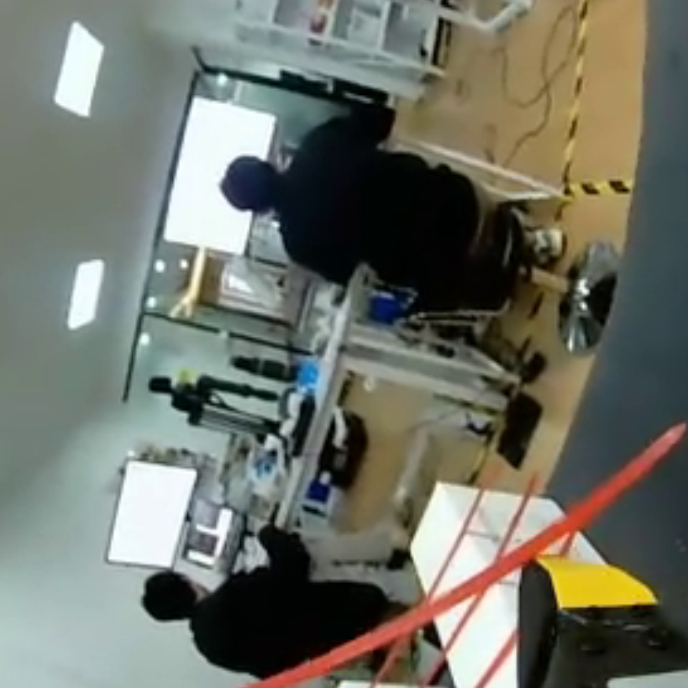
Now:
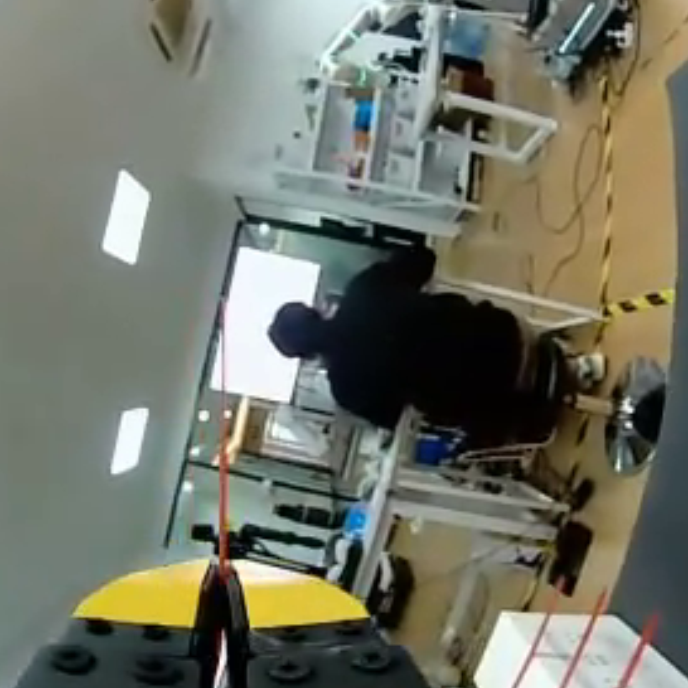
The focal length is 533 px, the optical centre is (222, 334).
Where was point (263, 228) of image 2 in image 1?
[220, 78]
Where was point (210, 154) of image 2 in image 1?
[167, 5]
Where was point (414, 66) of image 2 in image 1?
out of view
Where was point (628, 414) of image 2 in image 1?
[583, 295]
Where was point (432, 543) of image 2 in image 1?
[384, 401]
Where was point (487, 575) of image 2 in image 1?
[438, 439]
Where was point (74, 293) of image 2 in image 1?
[25, 149]
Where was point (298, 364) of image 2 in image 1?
[251, 216]
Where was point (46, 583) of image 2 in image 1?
[9, 445]
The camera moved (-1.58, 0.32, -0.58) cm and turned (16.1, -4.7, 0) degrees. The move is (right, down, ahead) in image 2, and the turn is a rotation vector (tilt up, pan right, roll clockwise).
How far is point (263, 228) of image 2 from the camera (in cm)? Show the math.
Match in image 1: (220, 78)
Lens distortion: too large to triangulate
Estimated depth ~ 578.9 cm
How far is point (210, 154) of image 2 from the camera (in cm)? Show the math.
Match in image 1: (167, 5)
Lens distortion: too large to triangulate
Estimated depth ~ 466.1 cm
